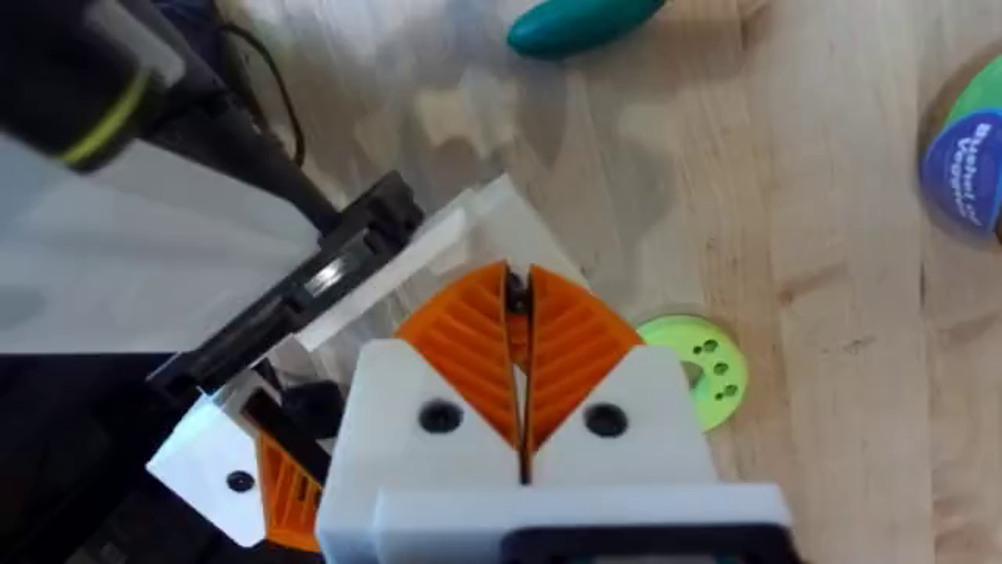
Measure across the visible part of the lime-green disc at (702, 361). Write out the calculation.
Physical span ≈ 8.3 cm
Edges: (672, 315), (734, 409)
Span in pixels = √((734 - 672)² + (409 - 315)²) = 113 px
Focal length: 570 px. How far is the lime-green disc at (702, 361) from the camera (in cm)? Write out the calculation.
Distance from the camera = focal length × physical span / span in pixels = 570 × 8.3 / 113 = 41.9 cm
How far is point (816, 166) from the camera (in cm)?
36.3
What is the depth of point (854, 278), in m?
0.39
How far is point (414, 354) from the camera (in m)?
0.15
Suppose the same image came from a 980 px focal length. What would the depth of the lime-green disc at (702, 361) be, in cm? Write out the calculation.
Distance from the camera = focal length × physical span / span in pixels = 980 × 8.3 / 113 = 72.0 cm
